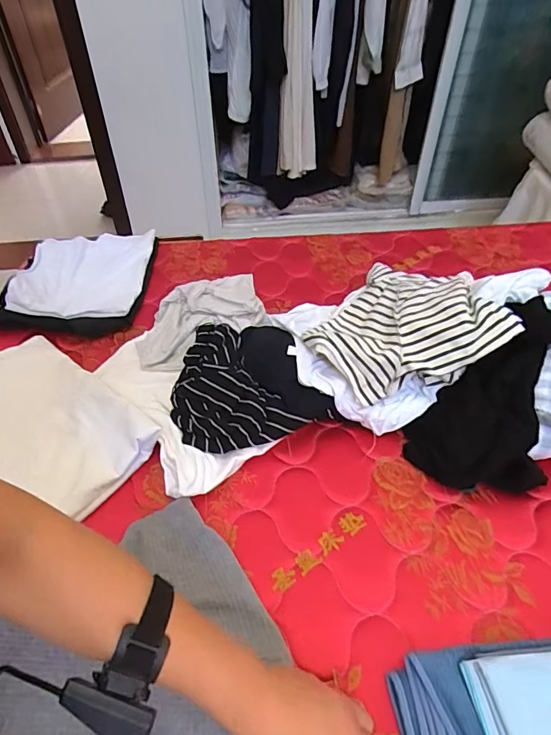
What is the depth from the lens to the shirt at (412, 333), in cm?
64.7
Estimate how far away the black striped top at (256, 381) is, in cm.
67.9
